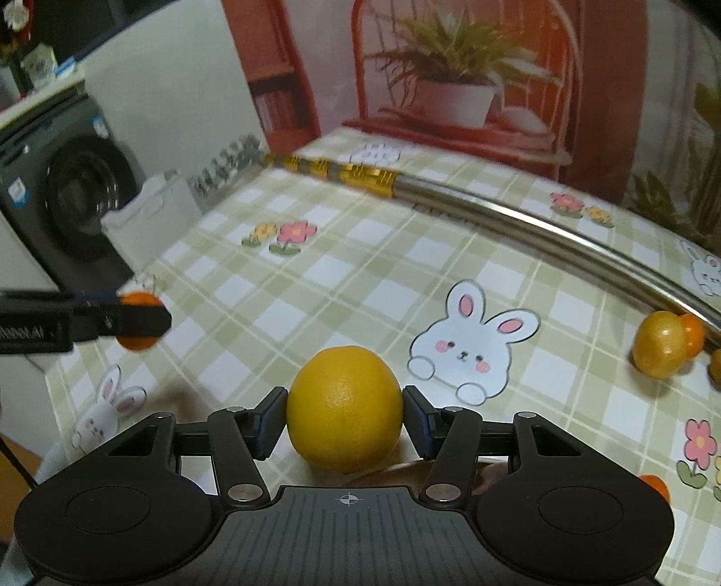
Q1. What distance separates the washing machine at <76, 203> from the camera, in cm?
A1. It's about 93.5 cm away.

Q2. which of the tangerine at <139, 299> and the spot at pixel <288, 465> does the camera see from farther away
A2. The spot at pixel <288, 465>, by depth.

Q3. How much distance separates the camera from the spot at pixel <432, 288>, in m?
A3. Looks like 0.254 m.

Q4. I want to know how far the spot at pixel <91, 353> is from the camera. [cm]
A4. That's 28.4 cm.

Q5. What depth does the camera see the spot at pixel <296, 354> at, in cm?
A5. I'd say 23.8 cm.

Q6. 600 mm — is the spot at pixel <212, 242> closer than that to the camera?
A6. yes

